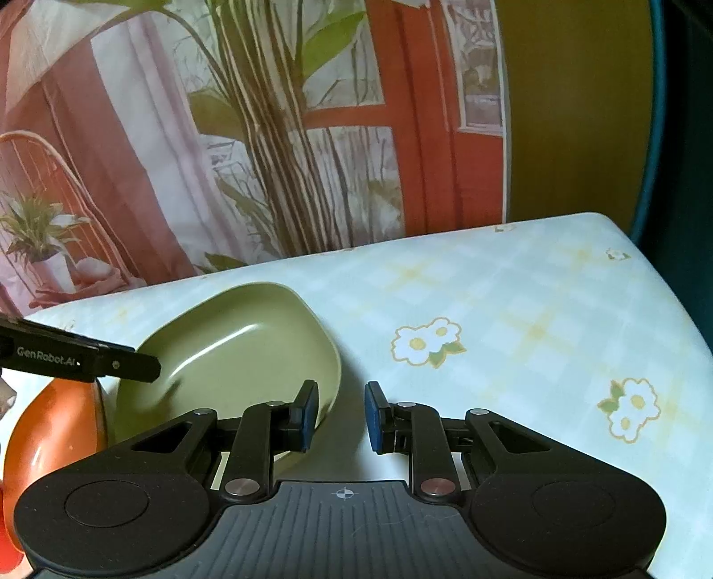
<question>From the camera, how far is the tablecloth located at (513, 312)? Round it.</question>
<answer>about 8 inches</answer>
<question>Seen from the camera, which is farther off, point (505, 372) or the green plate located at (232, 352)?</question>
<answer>the green plate located at (232, 352)</answer>
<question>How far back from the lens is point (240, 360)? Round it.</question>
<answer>about 8 inches</answer>
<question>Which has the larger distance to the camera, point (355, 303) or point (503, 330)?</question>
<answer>point (355, 303)</answer>
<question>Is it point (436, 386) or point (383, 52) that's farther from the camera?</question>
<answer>point (383, 52)</answer>
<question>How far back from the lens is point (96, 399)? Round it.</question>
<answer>about 7 inches</answer>
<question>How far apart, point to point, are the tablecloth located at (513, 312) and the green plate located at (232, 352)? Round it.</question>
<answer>about 7 inches</answer>
